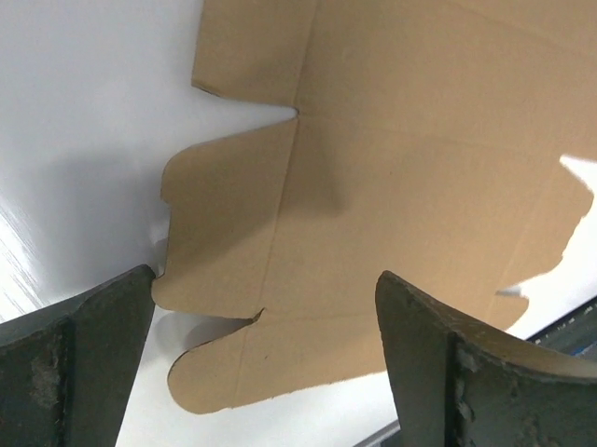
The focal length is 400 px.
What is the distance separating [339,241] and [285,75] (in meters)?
0.078

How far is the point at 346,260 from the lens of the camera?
189 mm

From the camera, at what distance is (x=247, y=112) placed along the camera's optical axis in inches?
5.26

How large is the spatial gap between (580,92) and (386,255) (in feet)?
0.416

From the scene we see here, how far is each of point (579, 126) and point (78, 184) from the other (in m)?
0.242

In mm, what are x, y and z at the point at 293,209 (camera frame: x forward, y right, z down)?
(161, -2, -5)

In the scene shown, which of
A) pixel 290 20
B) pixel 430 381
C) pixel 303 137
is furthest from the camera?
pixel 303 137

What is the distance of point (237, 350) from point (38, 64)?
0.450ft

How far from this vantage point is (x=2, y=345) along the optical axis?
0.070 meters

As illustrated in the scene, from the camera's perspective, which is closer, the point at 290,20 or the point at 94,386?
the point at 94,386

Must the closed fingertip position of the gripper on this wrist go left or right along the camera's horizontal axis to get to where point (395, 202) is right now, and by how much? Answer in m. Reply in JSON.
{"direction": "right", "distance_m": 0.057}

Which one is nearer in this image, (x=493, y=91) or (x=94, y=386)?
(x=94, y=386)

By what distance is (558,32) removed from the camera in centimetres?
17.8

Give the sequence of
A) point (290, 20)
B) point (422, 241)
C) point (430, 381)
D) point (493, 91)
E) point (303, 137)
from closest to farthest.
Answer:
1. point (430, 381)
2. point (290, 20)
3. point (303, 137)
4. point (493, 91)
5. point (422, 241)

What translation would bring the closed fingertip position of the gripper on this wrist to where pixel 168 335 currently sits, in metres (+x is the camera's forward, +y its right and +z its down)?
(0.016, -0.041, 0.028)

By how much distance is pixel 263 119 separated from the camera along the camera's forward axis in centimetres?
13.7

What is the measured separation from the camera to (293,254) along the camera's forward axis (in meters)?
0.173

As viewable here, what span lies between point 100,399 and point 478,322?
0.098 metres

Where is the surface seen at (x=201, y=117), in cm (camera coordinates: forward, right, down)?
(12.8, -3.1, -3.4)

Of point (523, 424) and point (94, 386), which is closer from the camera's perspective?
point (523, 424)

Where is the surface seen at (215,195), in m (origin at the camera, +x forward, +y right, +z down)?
(0.143, -0.030, -0.010)

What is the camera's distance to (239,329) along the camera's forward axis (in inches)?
7.10

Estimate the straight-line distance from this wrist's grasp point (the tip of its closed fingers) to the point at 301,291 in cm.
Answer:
4.1

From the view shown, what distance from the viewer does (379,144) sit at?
0.542 ft

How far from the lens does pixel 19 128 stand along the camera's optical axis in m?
0.107

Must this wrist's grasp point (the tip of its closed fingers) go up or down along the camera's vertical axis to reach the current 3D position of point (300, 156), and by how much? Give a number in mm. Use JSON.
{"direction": "up", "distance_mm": 43}
